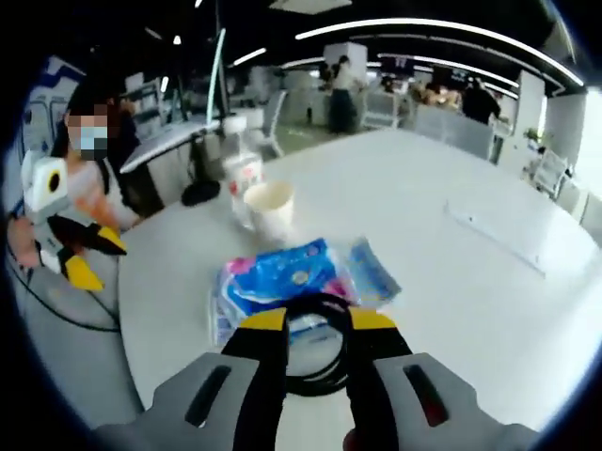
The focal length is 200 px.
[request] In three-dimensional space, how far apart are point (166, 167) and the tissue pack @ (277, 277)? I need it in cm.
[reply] around 164 centimeters
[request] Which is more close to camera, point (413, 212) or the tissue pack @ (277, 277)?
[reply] the tissue pack @ (277, 277)
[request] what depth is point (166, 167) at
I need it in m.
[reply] around 1.29 meters
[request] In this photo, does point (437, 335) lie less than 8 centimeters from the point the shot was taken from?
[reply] no
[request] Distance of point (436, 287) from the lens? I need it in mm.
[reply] around 208 millimeters
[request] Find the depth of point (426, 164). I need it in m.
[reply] around 0.51 meters
